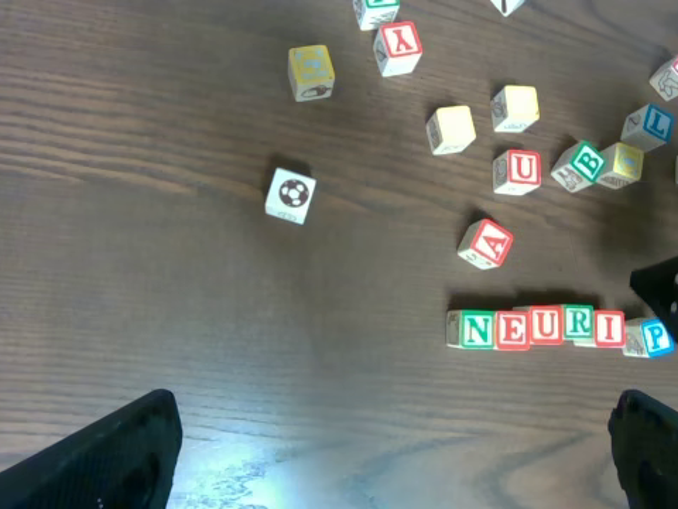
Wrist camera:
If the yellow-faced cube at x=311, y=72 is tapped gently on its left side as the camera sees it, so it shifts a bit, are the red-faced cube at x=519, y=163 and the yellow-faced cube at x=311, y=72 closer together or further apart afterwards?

Closer together

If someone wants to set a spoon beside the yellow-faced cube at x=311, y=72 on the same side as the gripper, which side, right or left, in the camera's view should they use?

Right

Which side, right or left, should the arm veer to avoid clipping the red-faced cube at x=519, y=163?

Left

